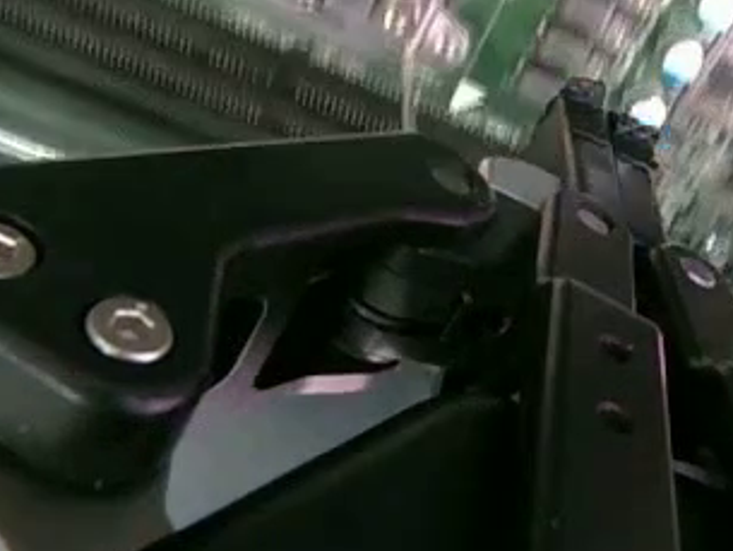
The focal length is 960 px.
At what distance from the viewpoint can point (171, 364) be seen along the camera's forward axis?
7.4cm

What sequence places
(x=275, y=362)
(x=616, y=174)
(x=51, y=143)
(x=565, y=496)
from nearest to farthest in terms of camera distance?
(x=565, y=496)
(x=275, y=362)
(x=616, y=174)
(x=51, y=143)

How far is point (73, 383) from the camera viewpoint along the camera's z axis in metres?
0.070

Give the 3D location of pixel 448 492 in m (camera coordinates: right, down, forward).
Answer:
(0.007, 0.017, 0.077)

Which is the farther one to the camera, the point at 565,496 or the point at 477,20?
the point at 477,20

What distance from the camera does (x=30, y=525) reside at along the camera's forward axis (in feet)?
0.235

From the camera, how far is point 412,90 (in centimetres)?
21.2

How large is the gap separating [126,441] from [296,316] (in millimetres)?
39

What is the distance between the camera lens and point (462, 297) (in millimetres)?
110

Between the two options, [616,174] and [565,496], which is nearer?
[565,496]

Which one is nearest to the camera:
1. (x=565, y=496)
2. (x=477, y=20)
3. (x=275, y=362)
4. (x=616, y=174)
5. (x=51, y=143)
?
(x=565, y=496)

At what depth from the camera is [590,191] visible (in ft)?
0.423

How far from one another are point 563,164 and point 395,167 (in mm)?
37

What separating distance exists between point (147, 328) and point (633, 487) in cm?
3.9

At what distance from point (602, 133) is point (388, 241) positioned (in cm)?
5.7

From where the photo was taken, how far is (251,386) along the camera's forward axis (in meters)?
0.102

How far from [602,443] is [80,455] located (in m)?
0.039

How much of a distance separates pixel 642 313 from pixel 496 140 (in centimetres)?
10.9

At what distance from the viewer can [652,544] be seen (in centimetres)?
6.9

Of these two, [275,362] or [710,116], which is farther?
[710,116]

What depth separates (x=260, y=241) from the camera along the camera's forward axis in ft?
0.295

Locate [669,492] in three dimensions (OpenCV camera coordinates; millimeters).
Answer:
(24, 17, 75)

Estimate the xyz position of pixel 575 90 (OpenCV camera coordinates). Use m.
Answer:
(0.035, -0.031, 0.155)
